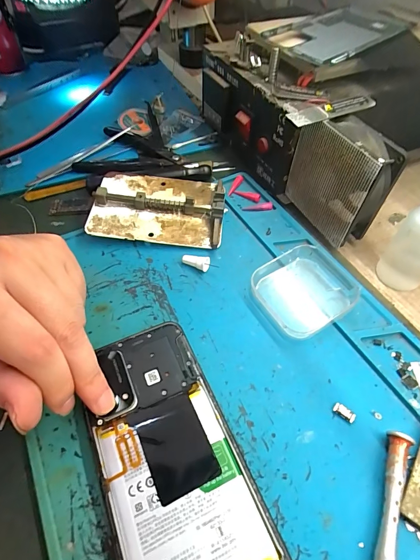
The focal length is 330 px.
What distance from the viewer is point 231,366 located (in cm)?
21.9

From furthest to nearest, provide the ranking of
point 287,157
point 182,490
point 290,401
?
point 287,157 → point 290,401 → point 182,490

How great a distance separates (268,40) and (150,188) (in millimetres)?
164

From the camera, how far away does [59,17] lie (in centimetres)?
50.6

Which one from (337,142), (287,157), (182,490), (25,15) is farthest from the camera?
(25,15)

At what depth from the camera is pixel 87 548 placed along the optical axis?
160mm

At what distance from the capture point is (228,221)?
0.996 ft

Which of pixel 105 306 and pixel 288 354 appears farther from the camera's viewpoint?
pixel 105 306

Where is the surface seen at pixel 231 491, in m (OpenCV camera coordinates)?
(0.011, 0.109, 0.168)

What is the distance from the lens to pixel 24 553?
16.2 centimetres

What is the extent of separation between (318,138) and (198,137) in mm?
174

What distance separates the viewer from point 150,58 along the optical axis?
0.519 metres

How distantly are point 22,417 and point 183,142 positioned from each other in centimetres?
32.7

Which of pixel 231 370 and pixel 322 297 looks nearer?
pixel 231 370

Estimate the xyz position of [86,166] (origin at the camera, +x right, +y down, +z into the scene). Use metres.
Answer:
(-0.130, -0.119, 0.342)

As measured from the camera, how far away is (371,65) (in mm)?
277

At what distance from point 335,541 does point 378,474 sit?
42mm

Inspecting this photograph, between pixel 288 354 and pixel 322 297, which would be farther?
pixel 322 297

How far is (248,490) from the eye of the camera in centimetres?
16.9

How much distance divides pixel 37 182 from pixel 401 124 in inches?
14.18

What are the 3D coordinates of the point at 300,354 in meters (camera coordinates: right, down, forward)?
(0.062, 0.051, 0.223)

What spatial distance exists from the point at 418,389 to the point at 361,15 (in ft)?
1.138

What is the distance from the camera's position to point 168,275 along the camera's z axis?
0.264 meters
